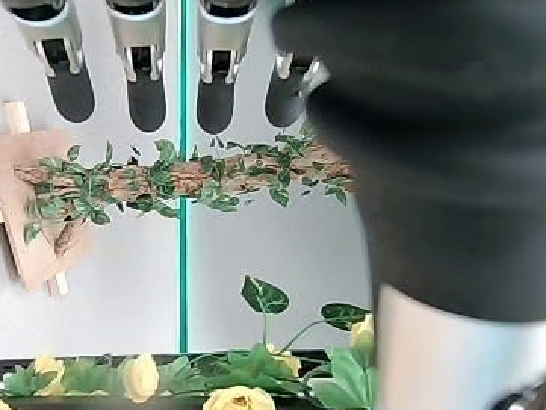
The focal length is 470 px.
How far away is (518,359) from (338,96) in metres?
0.040

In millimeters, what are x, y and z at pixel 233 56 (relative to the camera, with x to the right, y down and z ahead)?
(-14, -50, 168)

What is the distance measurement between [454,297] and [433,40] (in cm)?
2.9

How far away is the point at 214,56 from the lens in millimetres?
167

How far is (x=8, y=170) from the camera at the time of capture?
0.799 m

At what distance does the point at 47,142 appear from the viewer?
3.062ft

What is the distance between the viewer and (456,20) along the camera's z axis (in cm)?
5.0

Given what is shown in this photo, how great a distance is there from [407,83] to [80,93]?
14.4cm

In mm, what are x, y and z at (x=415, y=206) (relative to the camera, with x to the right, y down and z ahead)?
(16, 0, 58)

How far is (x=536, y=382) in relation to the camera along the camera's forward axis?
6.5cm

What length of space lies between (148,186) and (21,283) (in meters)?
0.277

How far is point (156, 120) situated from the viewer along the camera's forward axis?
203 millimetres

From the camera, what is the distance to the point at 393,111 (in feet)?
0.189

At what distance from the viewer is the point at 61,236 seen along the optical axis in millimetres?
882

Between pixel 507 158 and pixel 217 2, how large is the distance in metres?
0.107

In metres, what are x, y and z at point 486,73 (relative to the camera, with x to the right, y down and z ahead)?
(0.020, -0.012, 0.052)

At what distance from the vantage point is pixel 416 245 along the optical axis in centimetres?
6.0
